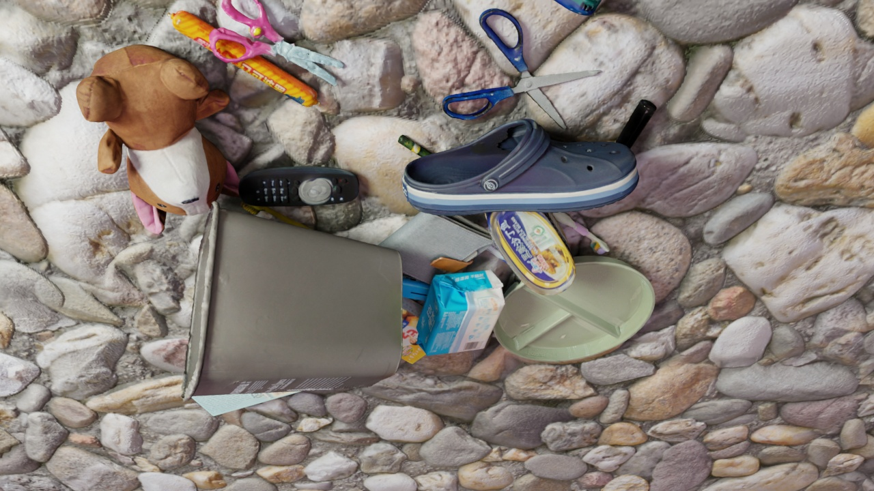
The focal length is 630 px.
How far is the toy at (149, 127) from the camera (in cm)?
64.2
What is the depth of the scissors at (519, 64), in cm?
65.9
